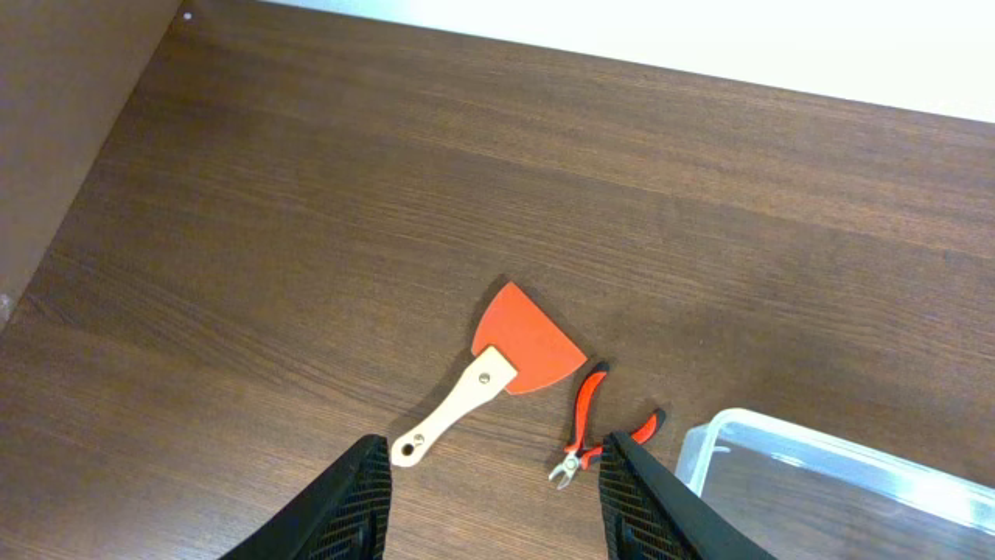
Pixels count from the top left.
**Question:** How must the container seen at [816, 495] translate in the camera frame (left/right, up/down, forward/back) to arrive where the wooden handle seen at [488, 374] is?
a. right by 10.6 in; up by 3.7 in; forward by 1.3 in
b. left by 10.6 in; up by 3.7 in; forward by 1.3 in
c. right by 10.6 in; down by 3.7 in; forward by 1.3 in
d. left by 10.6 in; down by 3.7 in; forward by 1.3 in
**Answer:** b

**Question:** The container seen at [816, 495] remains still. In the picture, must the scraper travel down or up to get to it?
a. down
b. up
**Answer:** a

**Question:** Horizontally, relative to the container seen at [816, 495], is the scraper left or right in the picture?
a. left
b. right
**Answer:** a

